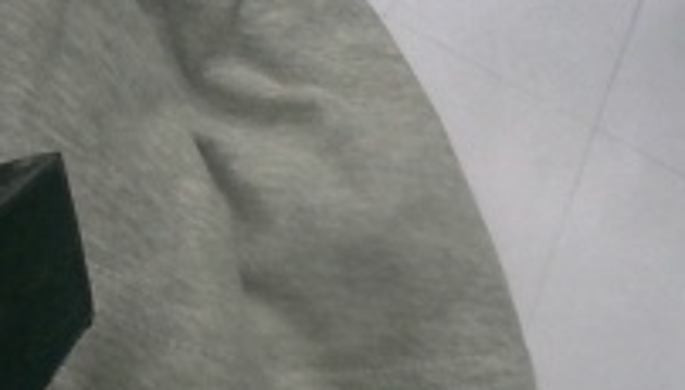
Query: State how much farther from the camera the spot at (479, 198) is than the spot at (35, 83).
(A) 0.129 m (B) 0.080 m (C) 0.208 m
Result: A
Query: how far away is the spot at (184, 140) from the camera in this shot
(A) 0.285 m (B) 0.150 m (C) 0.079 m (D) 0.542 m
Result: B
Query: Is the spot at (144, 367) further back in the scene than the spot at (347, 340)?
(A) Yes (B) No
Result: B
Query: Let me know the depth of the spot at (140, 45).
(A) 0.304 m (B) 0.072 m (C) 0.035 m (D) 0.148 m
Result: D
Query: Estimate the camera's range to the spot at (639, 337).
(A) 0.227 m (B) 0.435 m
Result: A
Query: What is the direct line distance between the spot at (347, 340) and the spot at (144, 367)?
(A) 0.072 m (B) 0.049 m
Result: B
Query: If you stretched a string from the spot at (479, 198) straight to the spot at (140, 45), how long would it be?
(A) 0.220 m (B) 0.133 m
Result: B
